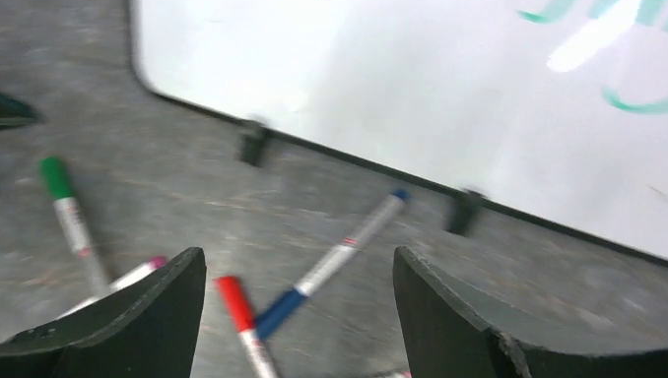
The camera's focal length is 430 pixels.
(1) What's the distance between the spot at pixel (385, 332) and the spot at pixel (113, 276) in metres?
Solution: 0.198
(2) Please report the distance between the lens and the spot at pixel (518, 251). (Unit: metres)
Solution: 0.297
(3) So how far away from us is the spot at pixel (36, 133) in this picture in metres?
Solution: 0.329
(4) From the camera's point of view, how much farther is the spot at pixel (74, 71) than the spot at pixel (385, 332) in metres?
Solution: 0.059
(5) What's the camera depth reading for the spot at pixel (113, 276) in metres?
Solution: 0.297
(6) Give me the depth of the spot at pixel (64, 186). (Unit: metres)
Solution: 0.313
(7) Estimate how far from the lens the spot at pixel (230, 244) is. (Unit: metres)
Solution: 0.302
